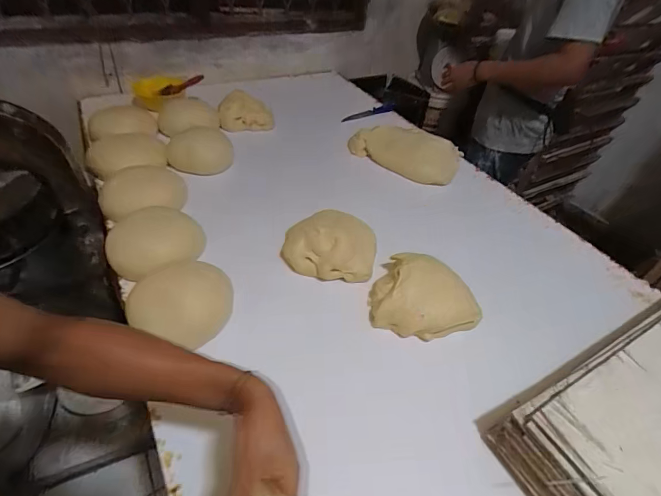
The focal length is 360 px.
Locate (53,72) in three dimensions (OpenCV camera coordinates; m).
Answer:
(-0.875, -0.553, 1.138)

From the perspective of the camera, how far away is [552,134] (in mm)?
1287

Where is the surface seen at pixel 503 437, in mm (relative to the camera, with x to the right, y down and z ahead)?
(242, 264, 504)

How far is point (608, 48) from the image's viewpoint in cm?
169.7

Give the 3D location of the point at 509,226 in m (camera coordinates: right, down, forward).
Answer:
(0.536, -0.063, 1.077)

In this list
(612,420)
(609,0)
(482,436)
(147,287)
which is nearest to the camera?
(612,420)

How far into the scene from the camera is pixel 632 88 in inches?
70.14

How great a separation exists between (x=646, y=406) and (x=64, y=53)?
63.30 inches

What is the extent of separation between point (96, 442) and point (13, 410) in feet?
0.825

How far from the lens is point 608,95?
1.805 m

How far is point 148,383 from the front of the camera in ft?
1.178

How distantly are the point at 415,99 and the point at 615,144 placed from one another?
46.91 inches

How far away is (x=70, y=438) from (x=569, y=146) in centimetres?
234.1

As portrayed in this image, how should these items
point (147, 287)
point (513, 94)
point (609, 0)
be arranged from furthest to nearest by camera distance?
point (513, 94) > point (609, 0) > point (147, 287)

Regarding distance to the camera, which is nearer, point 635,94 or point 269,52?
point 269,52

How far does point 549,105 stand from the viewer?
1155 millimetres

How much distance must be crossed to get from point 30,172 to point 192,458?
647mm

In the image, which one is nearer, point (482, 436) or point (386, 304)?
point (482, 436)

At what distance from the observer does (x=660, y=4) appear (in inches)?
61.25

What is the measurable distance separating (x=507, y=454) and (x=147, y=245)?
669 millimetres

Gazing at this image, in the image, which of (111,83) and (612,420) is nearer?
(612,420)

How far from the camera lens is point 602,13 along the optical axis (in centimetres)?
92.1

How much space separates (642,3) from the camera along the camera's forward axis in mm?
1558
